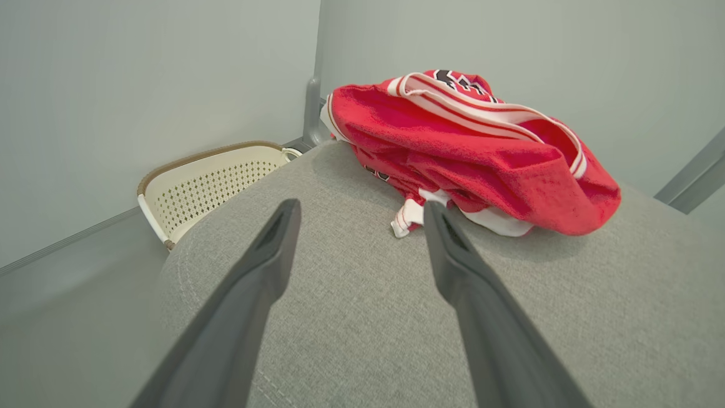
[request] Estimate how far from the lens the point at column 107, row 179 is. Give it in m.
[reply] Somewhere near 0.502 m.
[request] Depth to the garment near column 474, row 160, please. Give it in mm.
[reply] It's 240 mm away.
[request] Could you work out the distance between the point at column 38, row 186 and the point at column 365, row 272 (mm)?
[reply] Approximately 528 mm.
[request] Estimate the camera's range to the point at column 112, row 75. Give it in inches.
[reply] Maybe 16.6 in.
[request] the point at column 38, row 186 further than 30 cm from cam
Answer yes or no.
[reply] Yes.
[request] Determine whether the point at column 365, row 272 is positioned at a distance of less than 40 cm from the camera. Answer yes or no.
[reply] Yes.
